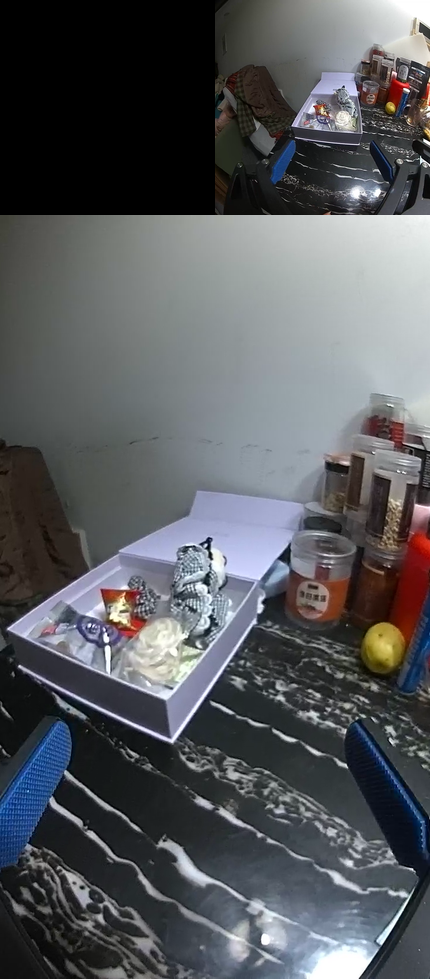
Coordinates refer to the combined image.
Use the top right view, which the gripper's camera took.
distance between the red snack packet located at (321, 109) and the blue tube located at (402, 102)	354 millimetres.
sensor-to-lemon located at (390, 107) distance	386 millimetres.
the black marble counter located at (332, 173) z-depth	232 millimetres.
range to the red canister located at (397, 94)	377 millimetres.
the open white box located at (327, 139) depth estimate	314 millimetres.
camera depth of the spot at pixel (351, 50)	553 millimetres.
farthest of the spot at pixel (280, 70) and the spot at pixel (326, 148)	The spot at pixel (280, 70).
